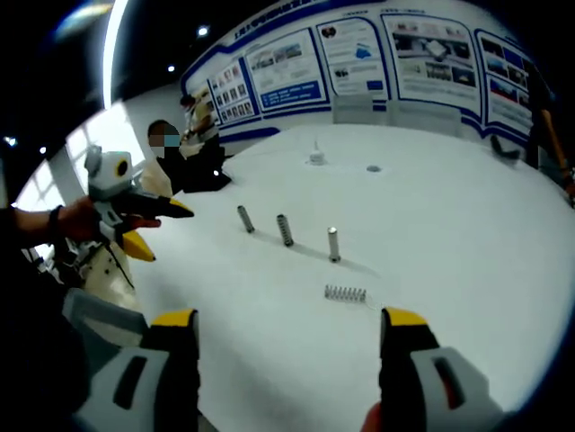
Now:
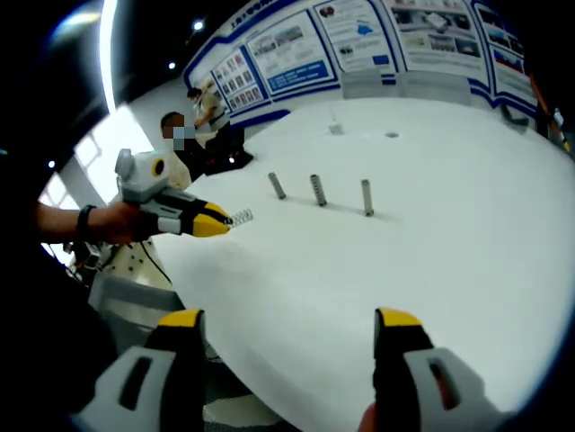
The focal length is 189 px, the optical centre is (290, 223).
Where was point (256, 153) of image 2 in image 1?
[234, 176]
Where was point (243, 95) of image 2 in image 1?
[234, 109]
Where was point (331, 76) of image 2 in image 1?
[323, 98]
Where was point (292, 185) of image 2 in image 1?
[262, 218]
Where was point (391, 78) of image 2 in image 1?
[382, 104]
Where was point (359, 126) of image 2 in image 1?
[342, 156]
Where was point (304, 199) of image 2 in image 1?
[271, 236]
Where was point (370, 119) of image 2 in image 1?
[354, 149]
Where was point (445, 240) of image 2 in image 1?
[413, 295]
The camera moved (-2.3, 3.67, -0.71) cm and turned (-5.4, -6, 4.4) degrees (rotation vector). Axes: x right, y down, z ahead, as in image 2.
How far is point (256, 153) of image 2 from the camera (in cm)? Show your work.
Match in image 1: (234, 176)
Lens distortion: small
Corrected for the turn = (234, 176) rotated by (5.4, 6, -4.4) degrees = (250, 162)
Shift in y = 162 - 153 = 9 px, too small to triangulate
Depth by eye ≈ 65.2 cm
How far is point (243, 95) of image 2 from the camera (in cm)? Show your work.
Match in image 1: (234, 109)
Lens distortion: too large to triangulate
Depth by eye ≈ 267.7 cm
